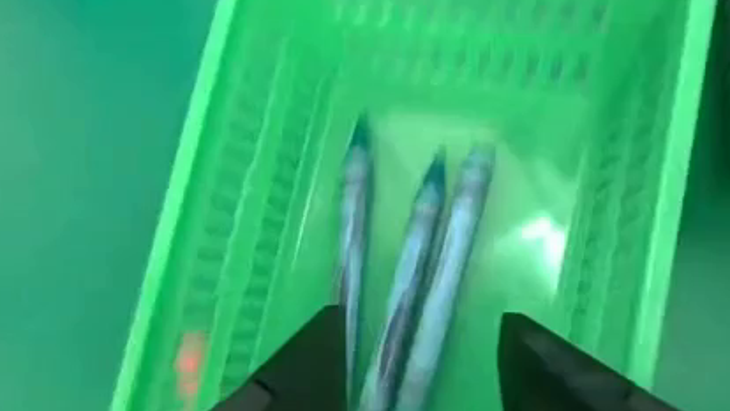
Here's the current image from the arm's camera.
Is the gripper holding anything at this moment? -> No, the gripper's fingers are apart and don't appear to be holding anything.
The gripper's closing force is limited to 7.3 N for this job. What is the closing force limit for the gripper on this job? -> The closing force limit is 7.3 N.
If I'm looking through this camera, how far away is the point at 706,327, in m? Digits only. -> 0.159
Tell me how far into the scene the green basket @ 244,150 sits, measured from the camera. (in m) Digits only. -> 0.158
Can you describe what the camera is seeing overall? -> The camera looks down into a bright green plastic basket with slotted sides, set against a darker green surface. Inside are three long, slender objects that look like pens or pencils, and dark gripper fingers reach in from the bottom edge. The picture is somewhat blurry, with a bright reflection on the right and a small reddish glow at the lower left.
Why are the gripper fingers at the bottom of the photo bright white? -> They aren't white; the gripper fingers are dark, nearly black.
